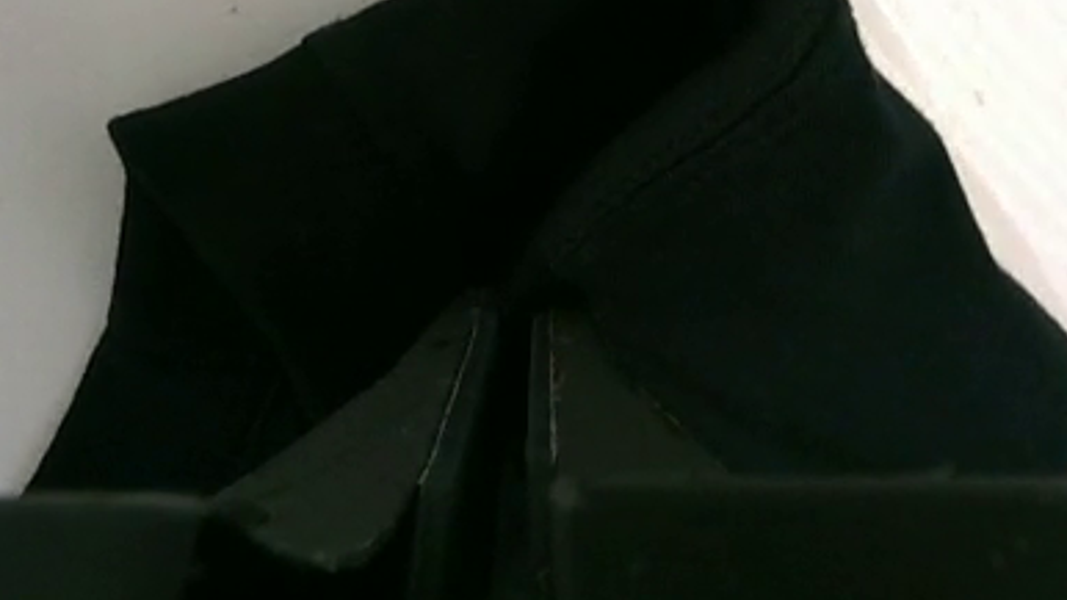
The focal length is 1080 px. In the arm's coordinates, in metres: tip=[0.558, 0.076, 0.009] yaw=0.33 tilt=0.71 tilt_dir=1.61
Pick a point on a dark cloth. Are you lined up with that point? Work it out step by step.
Dark cloth: at (626, 117)
Spot straight below the gripper: (504, 274)
Gap right in the picture ~ 0.016 m
Gap up in the picture ~ 0.023 m
Picture right, in the arm's axes = (cos(yaw), sin(yaw)) = (cos(0.33), sin(0.33)) = (0.946, 0.324)
Picture up, in the arm's axes = (-sin(yaw), cos(yaw)) = (-0.324, 0.946)
Move = gap right * picture right + gap up * picture up = 0.016 * (0.946, 0.324) + 0.023 * (-0.324, 0.946) = (0.008, 0.027) m
New position = tip + move = (0.558, 0.076) + (0.008, 0.027) = (0.566, 0.103) m
Length of the move = sqrt(0.008**2 + 0.027**2) = 0.028 m
Lined up (within 0.02 m)? 0.028 >= 0.02, so no
